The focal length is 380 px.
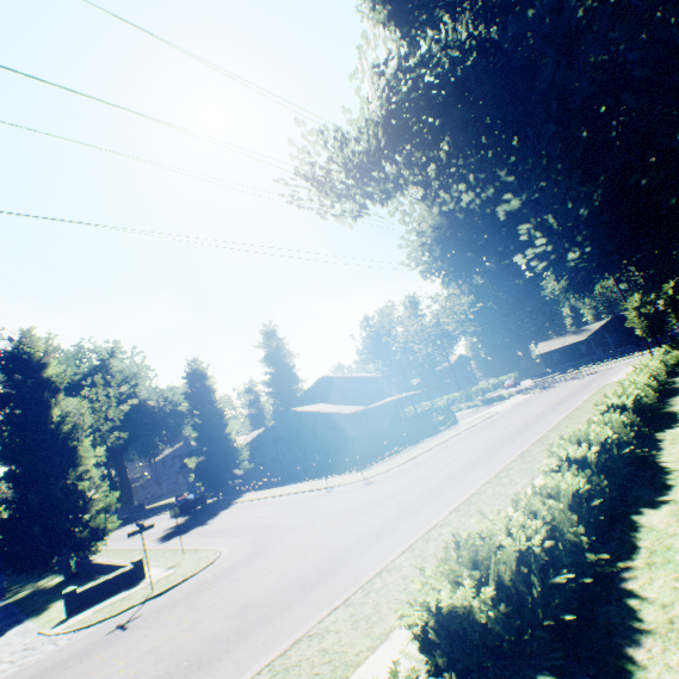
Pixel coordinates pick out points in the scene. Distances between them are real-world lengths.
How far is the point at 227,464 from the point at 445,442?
23.7 m

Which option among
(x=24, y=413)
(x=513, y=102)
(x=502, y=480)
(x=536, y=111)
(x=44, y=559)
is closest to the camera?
(x=536, y=111)

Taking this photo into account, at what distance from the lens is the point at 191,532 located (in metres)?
25.1

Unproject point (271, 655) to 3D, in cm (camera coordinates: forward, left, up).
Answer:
(754, 136, -626)

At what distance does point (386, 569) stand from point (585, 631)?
486 cm

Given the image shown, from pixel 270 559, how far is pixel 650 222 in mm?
15473

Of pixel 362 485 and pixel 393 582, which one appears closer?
pixel 393 582

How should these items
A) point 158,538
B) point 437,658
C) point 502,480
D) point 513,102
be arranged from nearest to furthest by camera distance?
point 437,658 < point 513,102 < point 502,480 < point 158,538

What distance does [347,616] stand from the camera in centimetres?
789

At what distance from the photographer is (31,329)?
25577mm

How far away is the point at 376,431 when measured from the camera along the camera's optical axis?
45.5m

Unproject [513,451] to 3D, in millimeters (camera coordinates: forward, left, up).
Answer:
(18722, -8411, -5439)

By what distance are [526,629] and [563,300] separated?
19383 millimetres

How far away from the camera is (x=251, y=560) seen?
1438 centimetres

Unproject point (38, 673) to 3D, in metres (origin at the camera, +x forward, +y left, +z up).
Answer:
(10.10, 8.12, -9.01)

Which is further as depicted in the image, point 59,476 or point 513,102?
point 59,476

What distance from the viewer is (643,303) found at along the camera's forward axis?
41755 mm

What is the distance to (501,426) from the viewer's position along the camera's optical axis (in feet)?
91.6

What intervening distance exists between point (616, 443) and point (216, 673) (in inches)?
469

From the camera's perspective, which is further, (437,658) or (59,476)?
(59,476)

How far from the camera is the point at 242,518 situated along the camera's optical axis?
79.5ft

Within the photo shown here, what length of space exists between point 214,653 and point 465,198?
51.5 ft

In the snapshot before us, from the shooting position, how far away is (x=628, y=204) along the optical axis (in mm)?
10075
